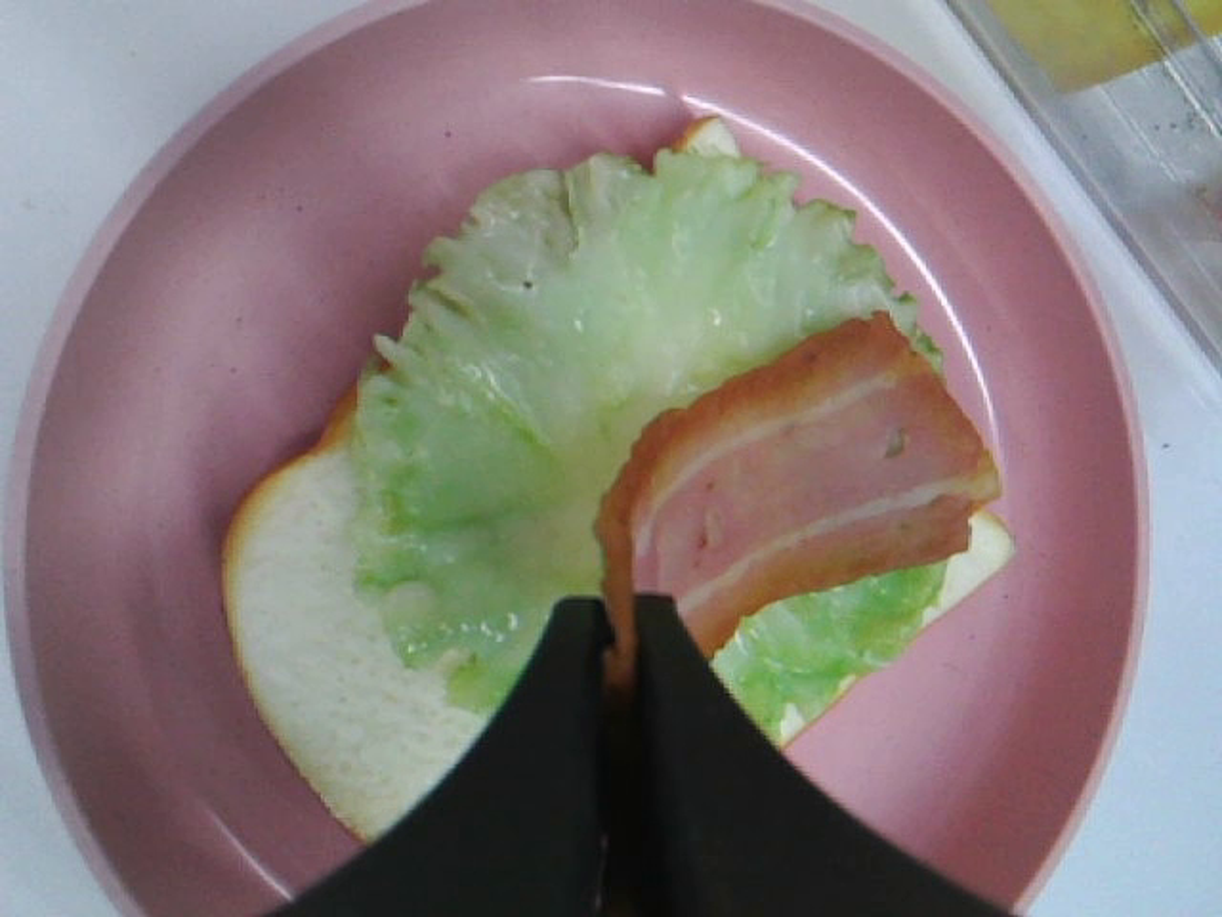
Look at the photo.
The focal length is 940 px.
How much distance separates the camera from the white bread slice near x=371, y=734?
Approximately 6.5 inches.
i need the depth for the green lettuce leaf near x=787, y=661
That's 7.1 inches.
